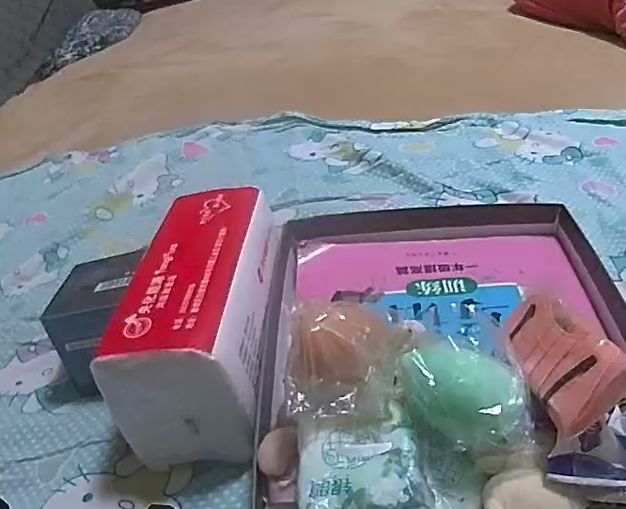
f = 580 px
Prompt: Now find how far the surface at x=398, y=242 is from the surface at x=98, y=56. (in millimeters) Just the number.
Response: 1172

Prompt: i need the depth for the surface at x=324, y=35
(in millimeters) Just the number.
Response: 1127

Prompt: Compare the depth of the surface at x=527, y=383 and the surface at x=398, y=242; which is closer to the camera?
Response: surface at x=527, y=383

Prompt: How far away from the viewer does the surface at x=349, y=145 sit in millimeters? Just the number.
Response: 642

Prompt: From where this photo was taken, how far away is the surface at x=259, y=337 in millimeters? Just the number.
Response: 344

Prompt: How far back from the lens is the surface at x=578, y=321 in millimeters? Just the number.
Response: 257

